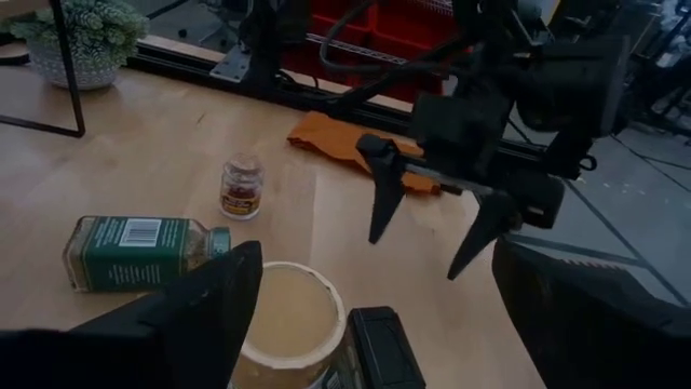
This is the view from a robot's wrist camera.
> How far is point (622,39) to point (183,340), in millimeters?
About 345 millimetres
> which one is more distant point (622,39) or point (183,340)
Point (622,39)
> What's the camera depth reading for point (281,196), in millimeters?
About 406 millimetres
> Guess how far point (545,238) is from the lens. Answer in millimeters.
About 2026 millimetres
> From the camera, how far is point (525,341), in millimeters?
About 93 millimetres
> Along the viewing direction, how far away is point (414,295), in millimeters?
About 342 millimetres
